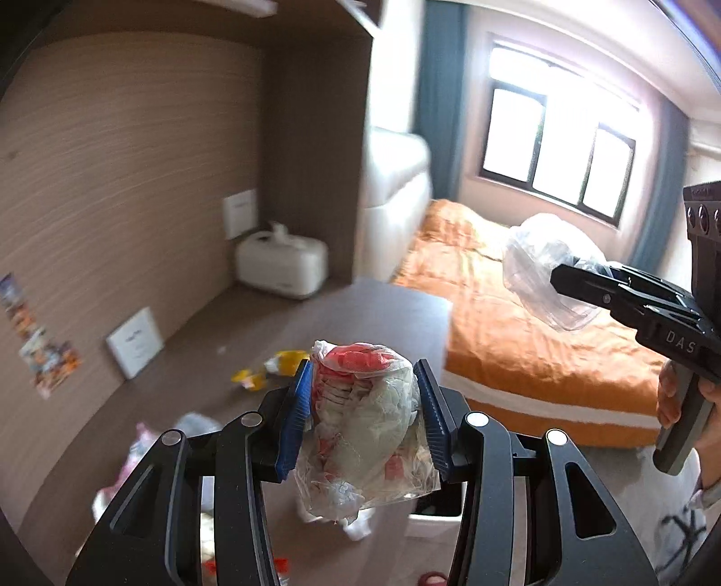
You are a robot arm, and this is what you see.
Looking through the camera, the surface at column 462, row 239 is about 1.566 meters away.
Relative to the camera, the orange bed located at column 517, row 342 sits at a depth of 0.882 meters.
The brown desk located at column 360, row 310 lies at roughly 0.512 meters from the camera.
